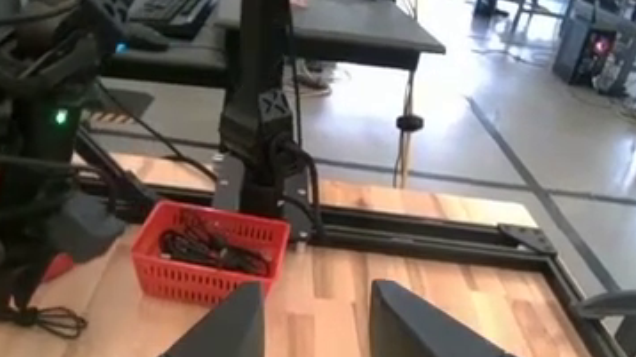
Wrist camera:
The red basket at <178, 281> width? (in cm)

Probably around 15.2cm.

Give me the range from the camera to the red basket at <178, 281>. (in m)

It's roughly 0.573m from the lens.

